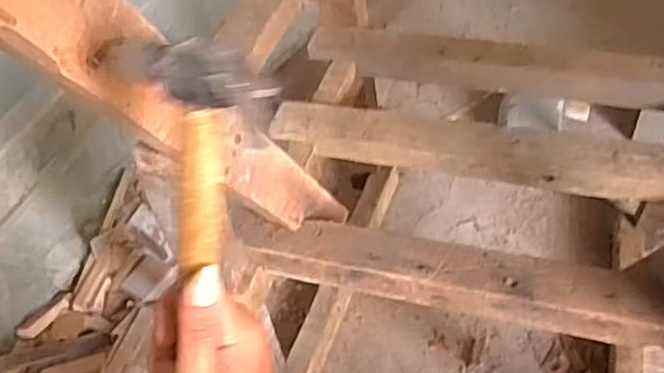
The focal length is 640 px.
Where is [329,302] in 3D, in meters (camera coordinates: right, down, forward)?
(-0.004, 0.181, 0.976)

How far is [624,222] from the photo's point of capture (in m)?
1.062

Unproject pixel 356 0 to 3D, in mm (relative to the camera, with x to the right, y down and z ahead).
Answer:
(35, -262, 928)

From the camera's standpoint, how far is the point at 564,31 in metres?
1.456

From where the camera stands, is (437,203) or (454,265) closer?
(454,265)

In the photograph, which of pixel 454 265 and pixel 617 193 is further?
pixel 617 193

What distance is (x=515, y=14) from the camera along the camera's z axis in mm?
1538

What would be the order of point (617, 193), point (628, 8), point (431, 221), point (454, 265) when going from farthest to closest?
1. point (628, 8)
2. point (431, 221)
3. point (617, 193)
4. point (454, 265)

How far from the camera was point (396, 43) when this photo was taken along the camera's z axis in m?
0.894

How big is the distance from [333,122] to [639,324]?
0.424 meters

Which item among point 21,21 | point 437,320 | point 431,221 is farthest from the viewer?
point 431,221

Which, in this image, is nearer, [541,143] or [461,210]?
[541,143]

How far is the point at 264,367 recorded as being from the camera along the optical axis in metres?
0.354

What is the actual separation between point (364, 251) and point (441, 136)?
20.1 centimetres

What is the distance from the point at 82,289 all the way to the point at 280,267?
53.4 cm

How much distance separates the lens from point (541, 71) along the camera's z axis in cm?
84.6

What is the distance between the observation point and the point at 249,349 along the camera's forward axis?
34.8 cm

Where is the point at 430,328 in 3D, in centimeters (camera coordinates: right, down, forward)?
(15.8, 22.7, 100.3)

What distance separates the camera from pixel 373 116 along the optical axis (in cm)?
82.1

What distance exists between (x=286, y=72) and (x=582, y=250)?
0.589m

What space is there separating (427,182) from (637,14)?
2.276 ft

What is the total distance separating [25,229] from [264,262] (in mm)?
600

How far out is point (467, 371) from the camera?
95.0 cm
